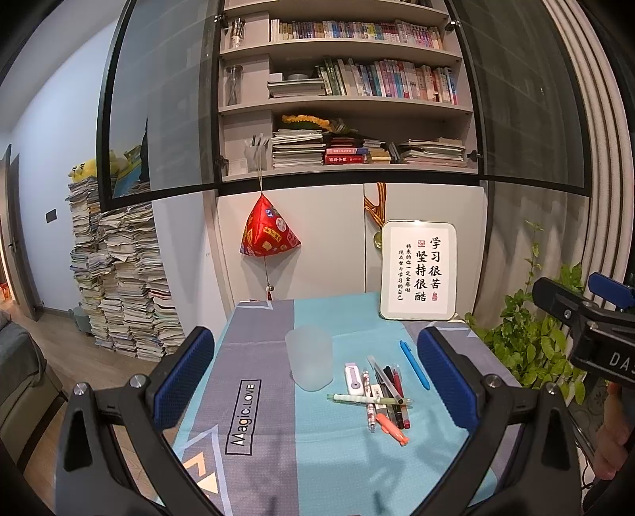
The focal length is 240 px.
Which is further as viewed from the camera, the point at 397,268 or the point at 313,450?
the point at 397,268

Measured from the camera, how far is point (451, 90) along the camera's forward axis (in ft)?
2.579

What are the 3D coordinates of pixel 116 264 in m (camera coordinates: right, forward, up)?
(-1.013, 0.907, -0.025)

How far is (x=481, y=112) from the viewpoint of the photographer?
2.276 ft

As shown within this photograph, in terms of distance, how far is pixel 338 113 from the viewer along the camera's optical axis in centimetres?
90.6

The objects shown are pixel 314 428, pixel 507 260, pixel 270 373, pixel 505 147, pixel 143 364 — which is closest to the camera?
pixel 314 428

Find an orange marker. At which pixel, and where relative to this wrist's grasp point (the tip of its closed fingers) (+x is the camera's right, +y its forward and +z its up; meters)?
(392,428), offset (0.104, 0.142, -0.204)

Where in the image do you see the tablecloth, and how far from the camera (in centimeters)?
(254, 445), 26.3 centimeters

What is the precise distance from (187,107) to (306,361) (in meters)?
0.844

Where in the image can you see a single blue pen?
[415, 364]

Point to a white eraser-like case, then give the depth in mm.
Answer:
(353, 378), 378 mm

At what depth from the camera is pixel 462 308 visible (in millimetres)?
975

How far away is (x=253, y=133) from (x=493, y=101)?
97.2cm

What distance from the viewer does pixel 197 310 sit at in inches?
34.24

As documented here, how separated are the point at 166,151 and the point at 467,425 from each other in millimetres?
950

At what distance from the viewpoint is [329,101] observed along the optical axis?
0.744 m

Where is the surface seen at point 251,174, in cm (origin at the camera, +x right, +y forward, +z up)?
(-23.5, 79.6, 29.7)

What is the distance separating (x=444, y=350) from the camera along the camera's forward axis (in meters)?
0.086

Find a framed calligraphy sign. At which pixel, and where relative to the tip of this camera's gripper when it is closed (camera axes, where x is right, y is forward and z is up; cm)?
[418, 271], offset (24.0, 42.4, 0.6)

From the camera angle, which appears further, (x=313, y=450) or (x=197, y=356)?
(x=313, y=450)

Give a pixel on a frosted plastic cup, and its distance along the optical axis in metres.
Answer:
(308, 358), 0.347 metres

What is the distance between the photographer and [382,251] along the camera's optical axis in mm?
584

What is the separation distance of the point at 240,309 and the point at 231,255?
28.8 cm
